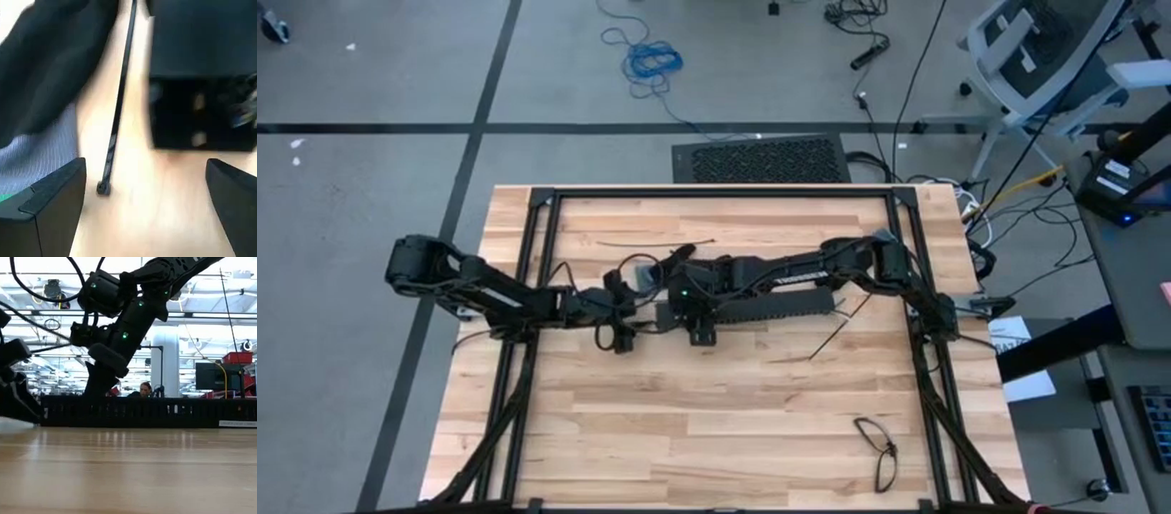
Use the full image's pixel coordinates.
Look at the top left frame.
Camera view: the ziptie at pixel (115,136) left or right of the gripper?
Left for the ziptie at pixel (115,136).
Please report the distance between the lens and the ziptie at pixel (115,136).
Estimated at 12.9 centimetres.
